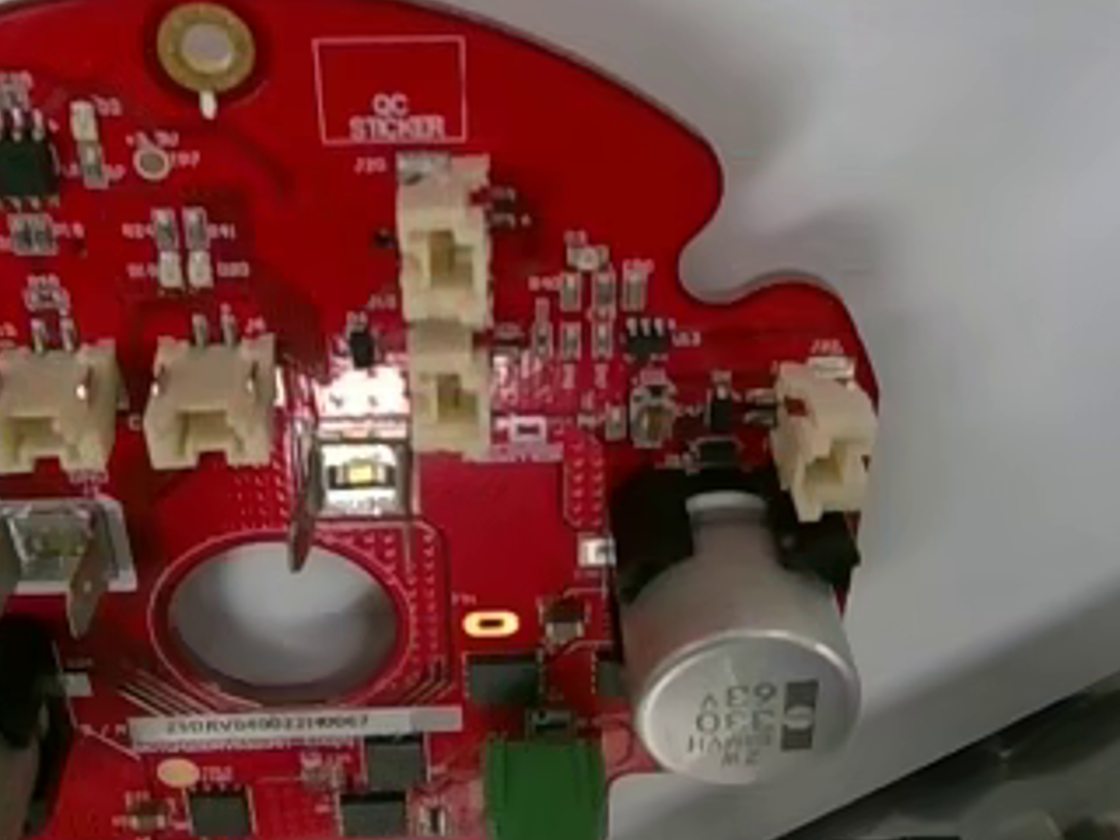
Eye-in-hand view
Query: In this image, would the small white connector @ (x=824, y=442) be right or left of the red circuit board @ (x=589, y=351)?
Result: right
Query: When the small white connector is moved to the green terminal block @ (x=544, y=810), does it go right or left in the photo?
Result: left
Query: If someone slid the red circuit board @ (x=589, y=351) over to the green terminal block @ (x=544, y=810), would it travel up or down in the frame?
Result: down
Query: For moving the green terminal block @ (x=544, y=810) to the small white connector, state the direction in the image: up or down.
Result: up
